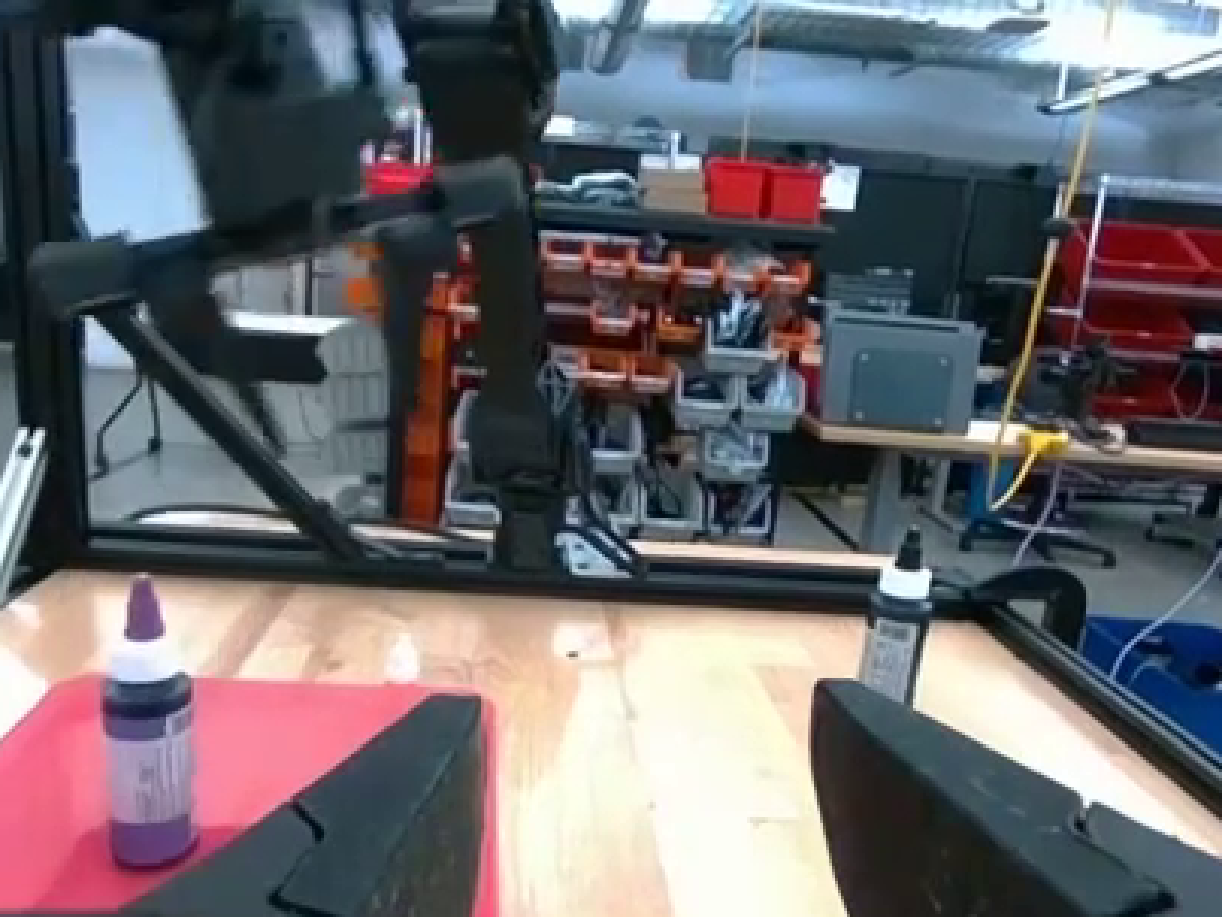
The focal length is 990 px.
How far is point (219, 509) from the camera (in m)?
0.89
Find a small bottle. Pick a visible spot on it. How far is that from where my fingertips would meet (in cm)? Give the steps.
Where the fingertips would meet: pixel (646, 714), depth ≈ 10.9 cm
Small bottle: pixel (146, 685), depth ≈ 38.0 cm
Forward = object depth − fingertip depth = 38.0 − 10.9 = 27.1 cm
Right of the fingertips ≈ -16.7 cm
Down from the fingertips ≈ 3.5 cm
Straight-line distance = √(forward² + right² + down²) = √(27.1² + (-16.7)² + 3.5²) = 32.0 cm
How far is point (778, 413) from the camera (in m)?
2.13
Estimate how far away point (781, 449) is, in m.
2.31
